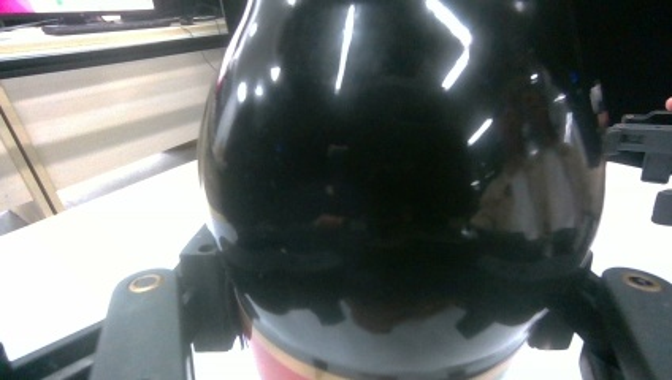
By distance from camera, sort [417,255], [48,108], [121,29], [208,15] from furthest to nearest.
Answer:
[208,15], [121,29], [48,108], [417,255]

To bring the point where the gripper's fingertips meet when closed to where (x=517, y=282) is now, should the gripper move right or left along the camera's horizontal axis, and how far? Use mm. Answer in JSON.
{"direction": "right", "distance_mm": 22}

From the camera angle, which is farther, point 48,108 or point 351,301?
point 48,108

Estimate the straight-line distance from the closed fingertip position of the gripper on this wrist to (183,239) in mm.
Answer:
271

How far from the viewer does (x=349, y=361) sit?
7.0 centimetres

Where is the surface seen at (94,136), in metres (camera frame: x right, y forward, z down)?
(-0.918, 1.295, -0.203)

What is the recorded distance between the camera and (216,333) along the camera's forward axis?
0.079 m

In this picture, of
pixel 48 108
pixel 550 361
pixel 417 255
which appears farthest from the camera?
pixel 48 108

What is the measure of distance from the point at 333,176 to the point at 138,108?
5.236 feet

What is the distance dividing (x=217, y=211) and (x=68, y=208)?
158.9 cm

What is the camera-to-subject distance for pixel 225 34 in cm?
124.1

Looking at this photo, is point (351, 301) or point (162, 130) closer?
point (351, 301)

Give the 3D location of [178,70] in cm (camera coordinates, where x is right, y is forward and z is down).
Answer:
(-67.9, 147.0, -51.6)

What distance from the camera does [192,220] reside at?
0.358 m

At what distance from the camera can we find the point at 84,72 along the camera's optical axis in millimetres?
1205

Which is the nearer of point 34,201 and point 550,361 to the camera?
point 550,361

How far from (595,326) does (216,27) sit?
1.534m

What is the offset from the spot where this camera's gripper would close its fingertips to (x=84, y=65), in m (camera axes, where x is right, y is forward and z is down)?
(-0.683, 0.799, -0.342)

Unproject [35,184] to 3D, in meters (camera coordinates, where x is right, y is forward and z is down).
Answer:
(-1.055, 1.196, -0.021)

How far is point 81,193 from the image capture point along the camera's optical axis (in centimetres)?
134.1

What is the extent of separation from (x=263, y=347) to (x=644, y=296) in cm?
7.9

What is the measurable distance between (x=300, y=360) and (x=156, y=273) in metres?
0.037

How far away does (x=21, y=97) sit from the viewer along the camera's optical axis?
3.613 feet

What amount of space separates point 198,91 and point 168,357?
1715 millimetres

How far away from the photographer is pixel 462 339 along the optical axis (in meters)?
0.065

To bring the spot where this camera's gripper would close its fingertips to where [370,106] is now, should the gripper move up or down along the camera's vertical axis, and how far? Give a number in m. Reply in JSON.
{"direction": "up", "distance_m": 0.020}

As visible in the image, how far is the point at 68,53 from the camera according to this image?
881 mm
